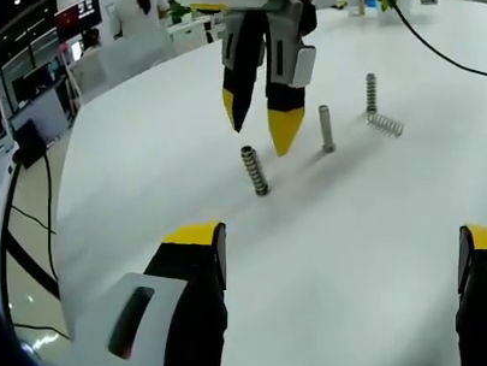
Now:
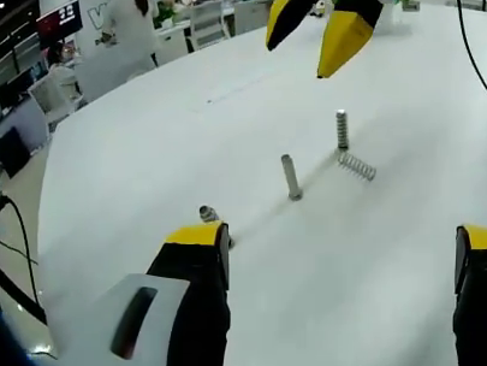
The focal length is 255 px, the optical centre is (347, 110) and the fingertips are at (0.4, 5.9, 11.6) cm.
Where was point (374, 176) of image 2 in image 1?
[401, 132]
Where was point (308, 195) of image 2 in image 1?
[340, 149]
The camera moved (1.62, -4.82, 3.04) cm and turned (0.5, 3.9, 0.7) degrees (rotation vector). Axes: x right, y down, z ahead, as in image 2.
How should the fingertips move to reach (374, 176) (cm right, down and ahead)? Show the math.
Match in image 1: (401, 132)
Lens distortion: small
Without the rotation = (401, 132) rotated by (-0.5, -3.9, -0.7) degrees = (383, 133)
Parallax in y = 133 - 176 = -43 px
Pixels from centre = 133 - 110 = 23 px
Depth = (focal length * move down - pixels from centre * move ahead) / parallax = (255 * (-4.82) - 23 * 3.04) / (-43) = (-1229.1 - 69.92) / (-43) = -1299.02 / (-43) = 30.2 cm
Right of the camera ~ 3.2 cm
Down from the camera ~ 8.0 cm
From the fingertips = (right, down, depth) - fingertips = (3.2, 8.0, 30.2) - (0.4, 5.9, 11.6) = (2.8, 2.1, 18.6) cm
Between the fingers? no
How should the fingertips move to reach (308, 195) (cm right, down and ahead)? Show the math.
Match in image 1: (340, 149)
Lens distortion: too large to triangulate
Depth ~ 27.8 cm
Right of the camera ~ -4.5 cm
Down from the camera ~ 9.7 cm
From the fingertips = (right, down, depth) - fingertips = (-4.5, 9.7, 27.8) - (0.4, 5.9, 11.6) = (-4.9, 3.8, 16.2) cm
Between the fingers? no
